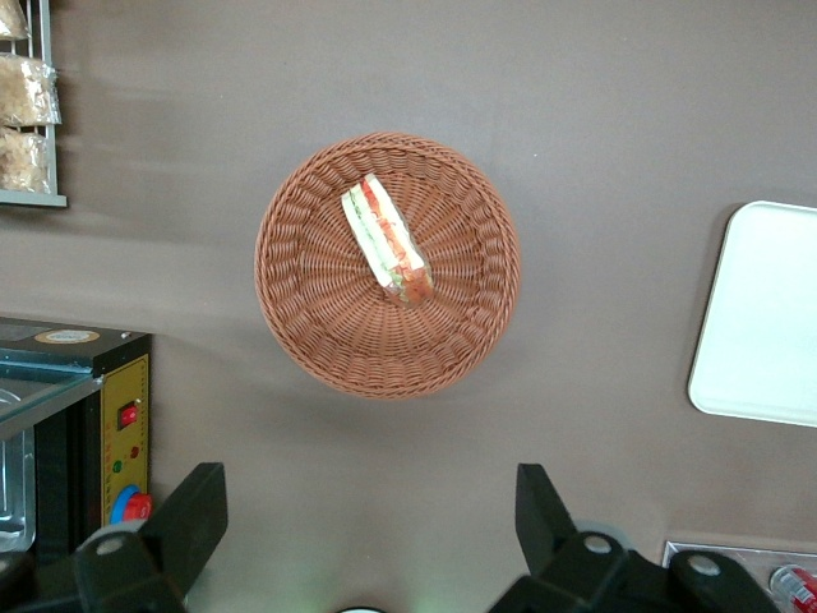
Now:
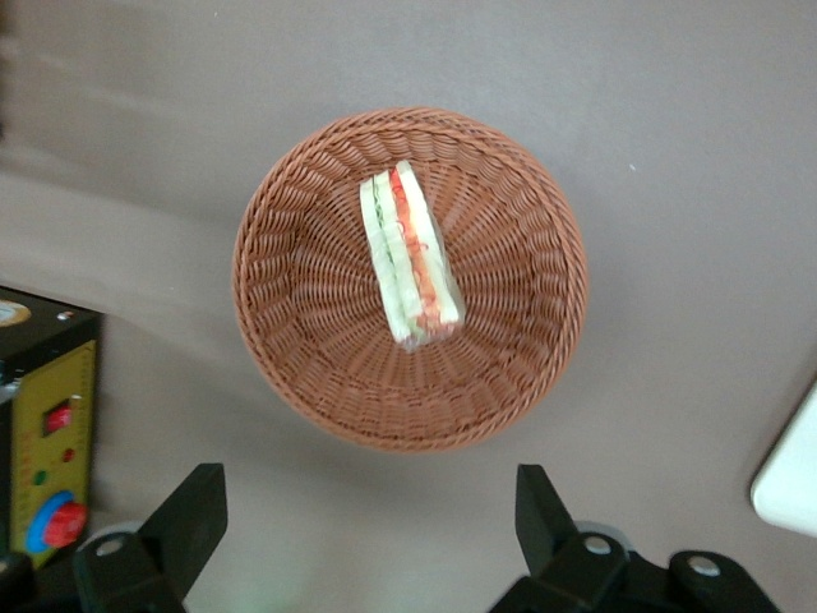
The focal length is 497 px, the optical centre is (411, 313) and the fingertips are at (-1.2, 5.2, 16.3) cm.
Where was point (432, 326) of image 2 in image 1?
[407, 274]
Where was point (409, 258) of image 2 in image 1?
[383, 234]
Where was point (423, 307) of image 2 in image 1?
[398, 261]
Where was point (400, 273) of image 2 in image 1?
[378, 244]
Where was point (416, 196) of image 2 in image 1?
[382, 193]
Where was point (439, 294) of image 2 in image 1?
[408, 251]
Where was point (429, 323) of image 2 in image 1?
[404, 271]
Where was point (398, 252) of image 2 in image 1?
[375, 231]
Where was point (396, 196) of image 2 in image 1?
[368, 197]
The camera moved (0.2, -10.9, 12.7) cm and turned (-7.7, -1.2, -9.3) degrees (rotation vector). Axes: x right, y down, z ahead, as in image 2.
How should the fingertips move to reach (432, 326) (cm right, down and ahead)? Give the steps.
In image 1: (407, 274)
Lens distortion: small
Corrected for the turn = (407, 274) rotated by (7.7, 1.2, 9.3) degrees = (429, 207)
Disparity in y = 207 − 326 = -119 px
Pixels from centre = 207 − 313 = -106 px
Depth = (focal length × move down − pixels from centre × move ahead) ÷ disparity = (497 × (-10.9) − (-106) × 12.7) ÷ (-119) = (-5417.3 − (-1346.2)) ÷ (-119) = -4071.1 ÷ (-119) = 34.2 cm
Right of the camera = (x − centre x) × depth ÷ focal length = (432 − 411) × 34.2 ÷ 497 = 1.4 cm
Down from the camera = (y − centre y) × depth ÷ focal length = (326 − 313) × 34.2 ÷ 497 = 0.9 cm
Offset = (right, down, depth) − fingertips = (1.4, 0.9, 34.2) − (-1.2, 5.2, 16.3) = (2.6, -4.3, 17.9) cm
Is that point where the fingertips would close? no
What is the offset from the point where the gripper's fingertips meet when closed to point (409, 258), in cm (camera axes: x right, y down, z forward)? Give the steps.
In image 1: (383, 234)
Lens distortion: small
Corrected for the turn = (383, 234) rotated by (7.7, 1.2, 9.3) degrees = (412, 161)
Disparity in y = 161 − 258 = -97 px
Pixels from centre = 161 − 313 = -152 px
Depth = (focal length × move down − pixels from centre × move ahead) ÷ disparity = (497 × (-10.9) − (-152) × 12.7) ÷ (-97) = (-5417.3 − (-1930.4)) ÷ (-97) = -3486.9 ÷ (-97) = 35.9 cm
Right of the camera = (x − centre x) × depth ÷ focal length = (409 − 411) × 35.9 ÷ 497 = -0.1 cm
Down from the camera = (y − centre y) × depth ÷ focal length = (258 − 313) × 35.9 ÷ 497 = -4.0 cm
Offset = (right, down, depth) − fingertips = (-0.1, -4.0, 35.9) − (-1.2, 5.2, 16.3) = (1.1, -9.2, 19.6) cm
Is that point where the fingertips would close? no
